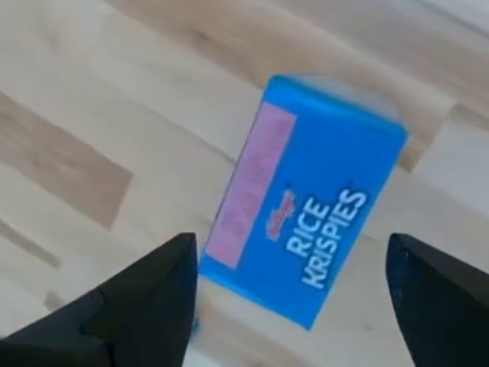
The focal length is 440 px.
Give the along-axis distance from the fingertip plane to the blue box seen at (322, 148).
2.4cm
